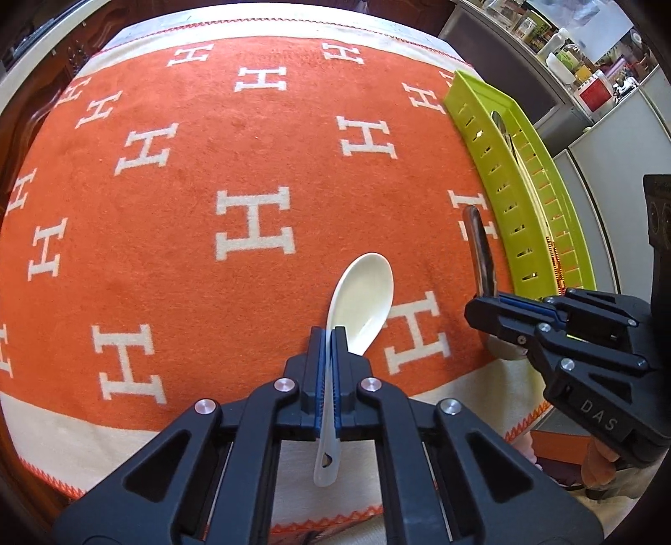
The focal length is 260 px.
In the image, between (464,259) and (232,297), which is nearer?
(232,297)

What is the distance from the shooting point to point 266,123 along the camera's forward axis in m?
0.173

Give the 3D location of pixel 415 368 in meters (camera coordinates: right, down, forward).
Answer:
(0.054, 0.065, 0.145)

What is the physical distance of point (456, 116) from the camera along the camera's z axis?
0.744 ft

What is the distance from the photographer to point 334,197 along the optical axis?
16.6 cm

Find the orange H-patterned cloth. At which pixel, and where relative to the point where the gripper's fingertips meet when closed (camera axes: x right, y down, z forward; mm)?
(189, 188), offset (-90, -83, 14)

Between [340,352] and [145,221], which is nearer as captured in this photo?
[340,352]

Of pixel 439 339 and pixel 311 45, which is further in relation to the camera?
pixel 311 45

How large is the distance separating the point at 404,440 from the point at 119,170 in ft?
0.739

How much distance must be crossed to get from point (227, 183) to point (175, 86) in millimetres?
139

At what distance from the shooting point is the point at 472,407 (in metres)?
0.145

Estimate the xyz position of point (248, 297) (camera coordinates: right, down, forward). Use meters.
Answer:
(-0.044, 0.019, 0.136)

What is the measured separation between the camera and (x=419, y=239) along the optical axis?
0.564ft

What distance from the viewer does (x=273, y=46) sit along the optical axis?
0.210 metres

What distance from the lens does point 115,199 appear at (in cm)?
12.9

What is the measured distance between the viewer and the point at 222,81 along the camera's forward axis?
0.584 feet

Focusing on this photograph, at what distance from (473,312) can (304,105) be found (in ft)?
0.649

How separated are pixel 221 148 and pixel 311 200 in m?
0.076

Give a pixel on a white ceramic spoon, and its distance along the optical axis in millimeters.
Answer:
[362, 295], 141 millimeters
